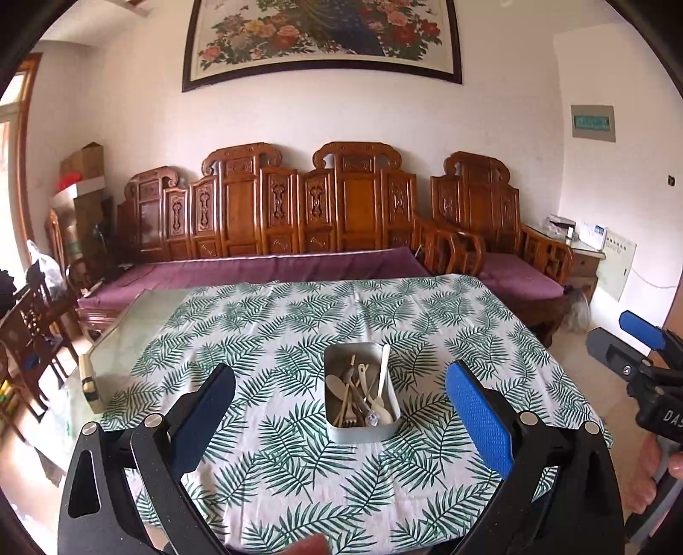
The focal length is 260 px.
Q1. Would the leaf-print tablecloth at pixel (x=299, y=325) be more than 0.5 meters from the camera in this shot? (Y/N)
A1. Y.

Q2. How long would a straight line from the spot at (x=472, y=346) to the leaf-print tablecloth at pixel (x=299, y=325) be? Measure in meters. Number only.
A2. 0.46

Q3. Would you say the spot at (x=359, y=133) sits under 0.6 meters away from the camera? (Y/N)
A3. N.

